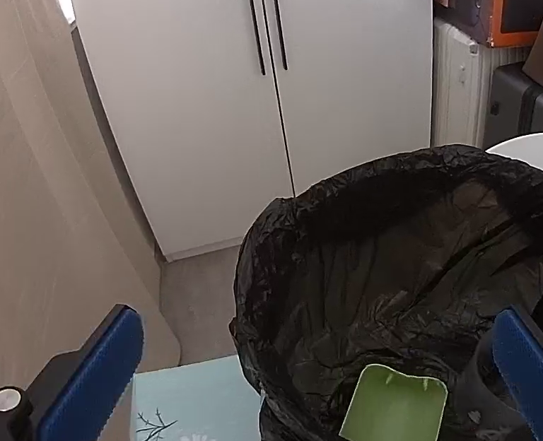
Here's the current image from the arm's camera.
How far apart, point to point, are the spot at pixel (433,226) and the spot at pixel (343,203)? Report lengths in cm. 9.1
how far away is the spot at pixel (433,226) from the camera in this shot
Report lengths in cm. 34.5
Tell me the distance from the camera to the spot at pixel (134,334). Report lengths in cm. 11.0
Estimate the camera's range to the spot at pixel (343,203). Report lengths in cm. 31.2
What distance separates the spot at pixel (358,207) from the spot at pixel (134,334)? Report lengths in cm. 23.7
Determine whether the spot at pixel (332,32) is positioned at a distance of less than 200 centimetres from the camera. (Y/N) Y
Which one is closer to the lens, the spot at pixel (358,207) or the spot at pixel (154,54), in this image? spot at pixel (358,207)
